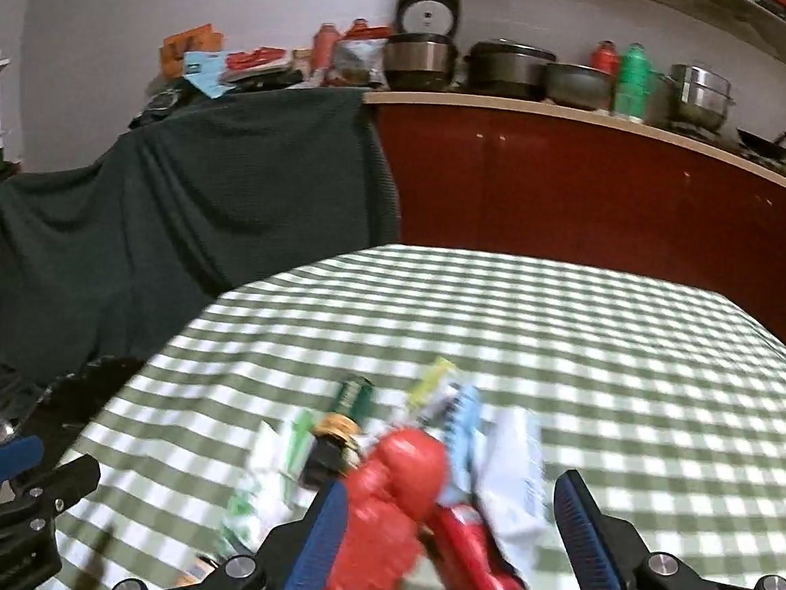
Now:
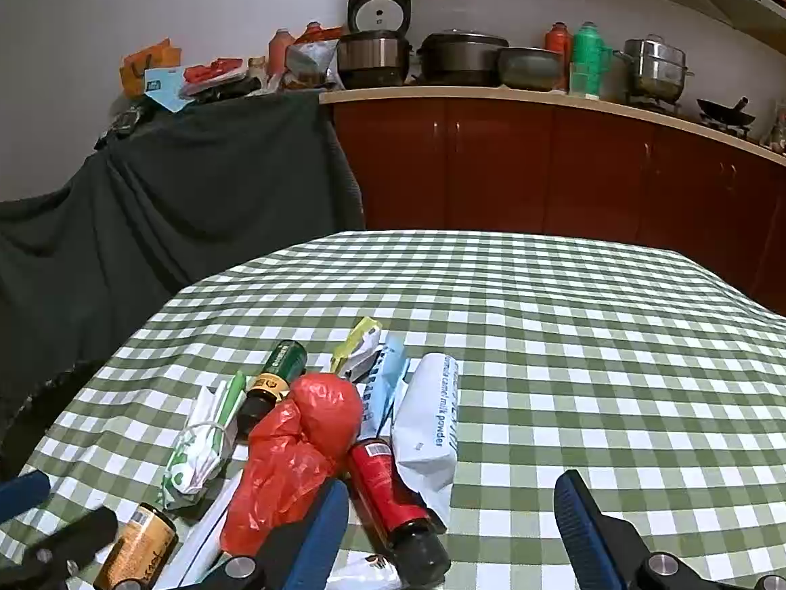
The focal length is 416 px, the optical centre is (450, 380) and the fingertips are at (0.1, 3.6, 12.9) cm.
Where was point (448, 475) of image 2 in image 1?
[535, 542]
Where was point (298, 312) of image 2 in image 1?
[357, 338]
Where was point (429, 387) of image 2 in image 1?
[516, 449]
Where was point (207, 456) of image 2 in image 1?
[277, 509]
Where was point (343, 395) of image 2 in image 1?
[431, 454]
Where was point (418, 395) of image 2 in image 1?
[505, 457]
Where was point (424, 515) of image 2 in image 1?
[518, 587]
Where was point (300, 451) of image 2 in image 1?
[389, 516]
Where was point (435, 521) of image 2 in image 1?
out of view
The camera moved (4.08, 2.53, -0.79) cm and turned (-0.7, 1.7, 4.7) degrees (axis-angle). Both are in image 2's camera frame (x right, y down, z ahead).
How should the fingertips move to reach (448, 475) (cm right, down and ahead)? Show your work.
Match in image 1: (535, 542)
Lens distortion: too large to triangulate
Depth by eye ≈ 18.4 cm
Right of the camera = (x − centre x) × depth / focal length = (448 − 450) × 18.4 / 416 = -0.1 cm
Down from the camera = (y − centre y) × depth / focal length = (475 − 380) × 18.4 / 416 = 4.2 cm
Offset = (right, down, depth) − fingertips = (-0.1, 4.2, 18.4) − (0.1, 3.6, 12.9) = (-0.2, 0.6, 5.5) cm
If I closed now, would that point be between the fingertips? no
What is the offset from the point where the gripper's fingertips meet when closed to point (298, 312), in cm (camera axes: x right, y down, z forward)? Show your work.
Match in image 1: (357, 338)
Lens distortion: too large to triangulate
Depth by eye ≈ 32.1 cm
Right of the camera ≈ -12.5 cm
Down from the camera ≈ -5.6 cm
Offset = (right, down, depth) − fingertips = (-12.5, -5.6, 32.1) − (0.1, 3.6, 12.9) = (-12.6, -9.2, 19.2) cm
If I closed now, would that point be between the fingertips? no
